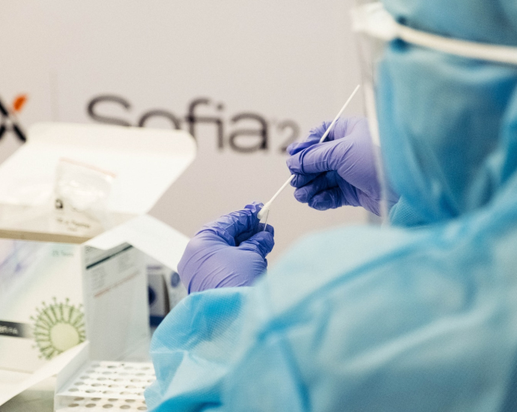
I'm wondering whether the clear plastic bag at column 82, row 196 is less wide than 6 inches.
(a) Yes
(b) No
a
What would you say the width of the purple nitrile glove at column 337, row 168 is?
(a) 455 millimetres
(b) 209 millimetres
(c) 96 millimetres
c
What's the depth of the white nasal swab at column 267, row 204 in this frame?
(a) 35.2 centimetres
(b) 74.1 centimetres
b
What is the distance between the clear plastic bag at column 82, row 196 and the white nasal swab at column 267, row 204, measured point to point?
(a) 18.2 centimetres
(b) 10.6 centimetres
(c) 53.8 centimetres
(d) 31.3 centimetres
a
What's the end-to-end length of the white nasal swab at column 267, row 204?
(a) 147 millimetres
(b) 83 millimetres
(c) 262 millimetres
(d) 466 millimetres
a
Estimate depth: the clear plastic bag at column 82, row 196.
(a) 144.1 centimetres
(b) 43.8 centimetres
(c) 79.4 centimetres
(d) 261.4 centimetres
c
